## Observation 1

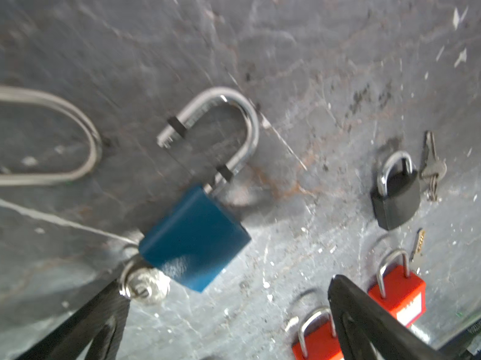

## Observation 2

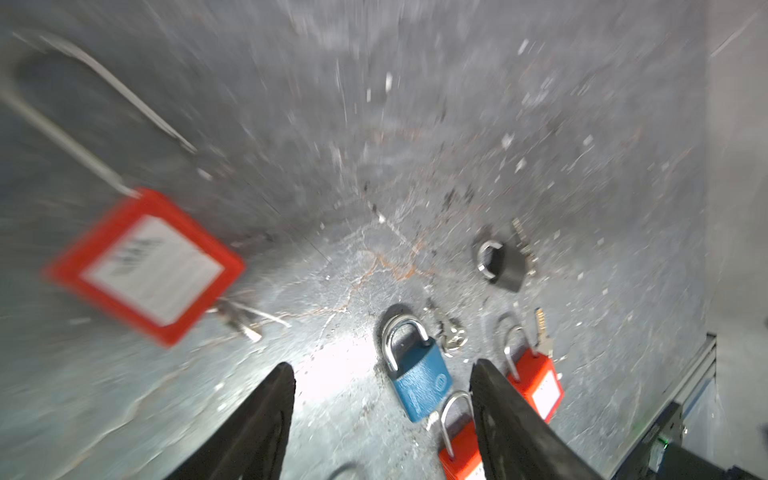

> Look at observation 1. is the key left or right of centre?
right
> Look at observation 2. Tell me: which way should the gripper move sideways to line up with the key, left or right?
right
